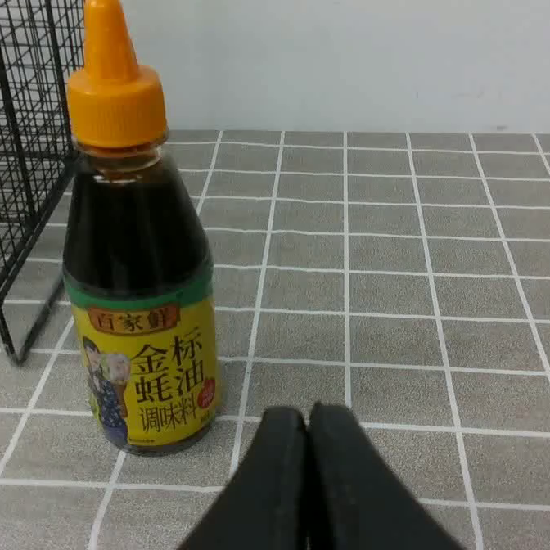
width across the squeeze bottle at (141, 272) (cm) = 4.7
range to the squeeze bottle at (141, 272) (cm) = 26.3
